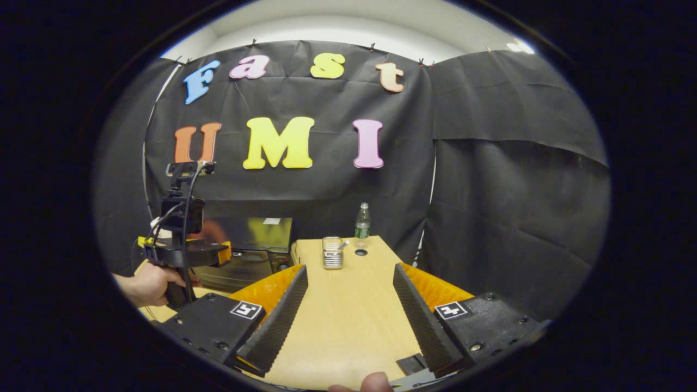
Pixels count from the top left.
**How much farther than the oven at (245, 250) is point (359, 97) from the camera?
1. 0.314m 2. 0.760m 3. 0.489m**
3

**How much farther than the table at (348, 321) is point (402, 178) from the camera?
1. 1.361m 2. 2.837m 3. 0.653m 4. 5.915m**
3

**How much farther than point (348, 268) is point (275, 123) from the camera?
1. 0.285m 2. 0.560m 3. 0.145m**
3

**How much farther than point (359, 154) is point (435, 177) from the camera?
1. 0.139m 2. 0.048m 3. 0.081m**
1

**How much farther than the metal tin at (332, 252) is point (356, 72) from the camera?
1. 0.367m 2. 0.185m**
2

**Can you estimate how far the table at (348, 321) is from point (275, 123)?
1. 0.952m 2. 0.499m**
1

